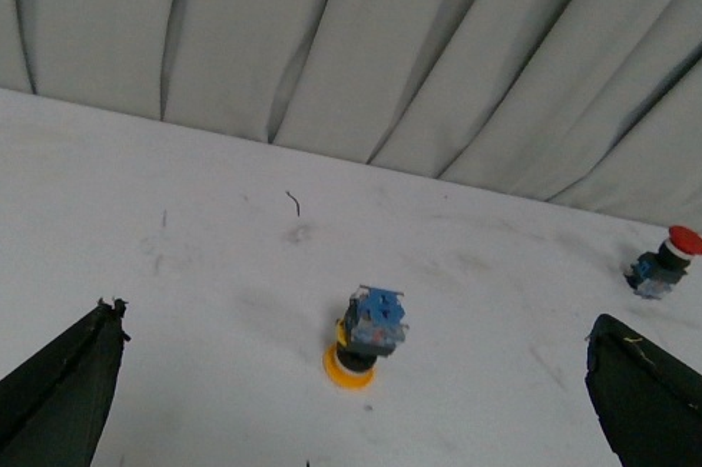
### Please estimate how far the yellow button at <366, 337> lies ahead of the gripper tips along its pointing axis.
0.193 m.

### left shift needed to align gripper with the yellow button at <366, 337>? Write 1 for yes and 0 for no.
0

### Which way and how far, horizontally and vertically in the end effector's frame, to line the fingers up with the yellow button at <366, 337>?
0.035 m right, 0.198 m down.

